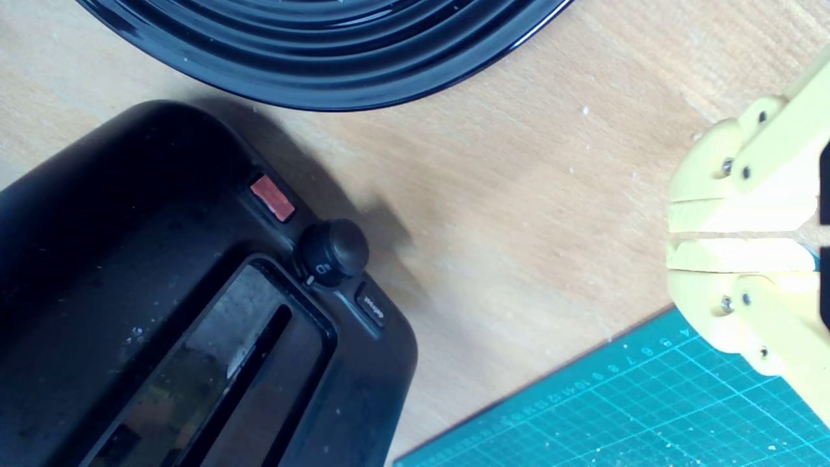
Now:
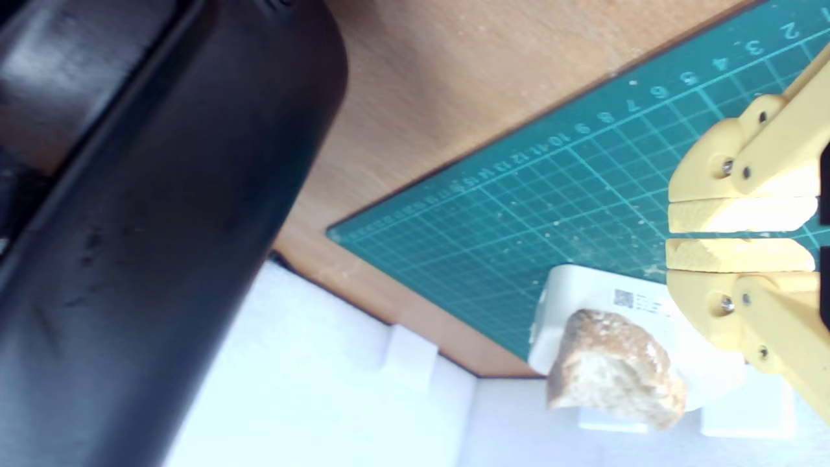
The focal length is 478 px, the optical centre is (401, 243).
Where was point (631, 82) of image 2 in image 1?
[624, 345]
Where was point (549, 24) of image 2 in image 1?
[554, 312]
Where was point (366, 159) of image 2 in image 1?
[427, 400]
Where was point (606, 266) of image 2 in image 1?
out of view
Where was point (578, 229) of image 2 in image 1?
[618, 454]
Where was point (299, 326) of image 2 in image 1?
out of view
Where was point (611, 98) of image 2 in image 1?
[613, 355]
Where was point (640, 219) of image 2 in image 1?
[668, 443]
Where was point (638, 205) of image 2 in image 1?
[661, 432]
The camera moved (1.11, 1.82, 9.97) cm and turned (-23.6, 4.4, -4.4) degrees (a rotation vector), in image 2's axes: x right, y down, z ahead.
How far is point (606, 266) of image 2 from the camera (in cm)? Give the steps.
Match in image 1: out of view, so can't triangulate
Depth ≈ 36.6 cm
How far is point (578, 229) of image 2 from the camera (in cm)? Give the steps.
Match in image 1: (618, 454)
Lens distortion: small
With the camera's turn undone = (618, 454) rotated by (23.6, -4.4, 4.4) degrees = (550, 255)
Disparity in x = 550 - 578 = -28 px
Pixels from centre = 550 - 401 = 149 px
Depth = (focal length · move right - pixels from centre · move ahead) / disparity = (478 · 1.11 - 149 · 9.97) / (-28) = (530.58 - 1485.53) / (-28) = -954.95 / (-28) = 34.1 cm
